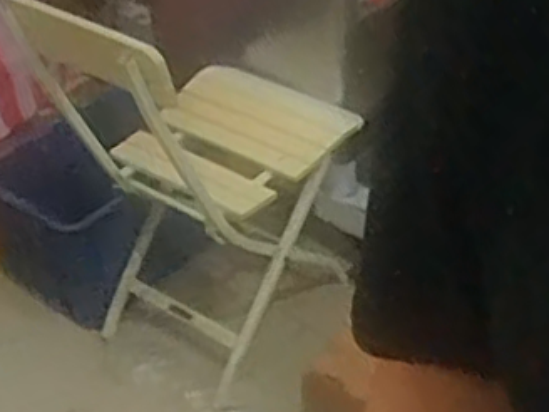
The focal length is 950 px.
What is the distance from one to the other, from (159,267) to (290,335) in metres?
0.323

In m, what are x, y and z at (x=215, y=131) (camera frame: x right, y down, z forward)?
(-0.111, -0.137, 1.785)

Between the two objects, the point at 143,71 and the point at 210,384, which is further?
the point at 210,384

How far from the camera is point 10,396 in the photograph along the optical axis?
1.900 metres

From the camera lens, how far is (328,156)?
5.884 feet

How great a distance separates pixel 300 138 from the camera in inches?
69.75

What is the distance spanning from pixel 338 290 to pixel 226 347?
29.8 centimetres

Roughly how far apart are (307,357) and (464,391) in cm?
145.4

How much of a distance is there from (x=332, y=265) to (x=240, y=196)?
1.429ft

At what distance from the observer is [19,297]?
2.062 meters

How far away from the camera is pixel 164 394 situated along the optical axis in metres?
1.850

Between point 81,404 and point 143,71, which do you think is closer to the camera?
point 143,71

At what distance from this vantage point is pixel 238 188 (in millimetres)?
1718

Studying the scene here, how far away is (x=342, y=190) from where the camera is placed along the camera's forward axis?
195.7 cm

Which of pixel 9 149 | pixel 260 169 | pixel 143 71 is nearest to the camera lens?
pixel 143 71

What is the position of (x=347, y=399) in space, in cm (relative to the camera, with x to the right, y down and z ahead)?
(12.0, 31.8, 154.2)

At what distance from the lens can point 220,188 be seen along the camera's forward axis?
1.697 meters

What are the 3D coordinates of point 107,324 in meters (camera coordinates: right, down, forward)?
(-0.346, 0.245, 1.954)

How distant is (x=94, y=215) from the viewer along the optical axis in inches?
74.10

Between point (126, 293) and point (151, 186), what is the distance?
23.2 cm

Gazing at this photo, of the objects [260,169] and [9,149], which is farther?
[9,149]

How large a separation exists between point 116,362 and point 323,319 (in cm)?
43.0

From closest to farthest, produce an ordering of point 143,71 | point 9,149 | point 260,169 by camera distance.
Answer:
point 143,71 → point 260,169 → point 9,149
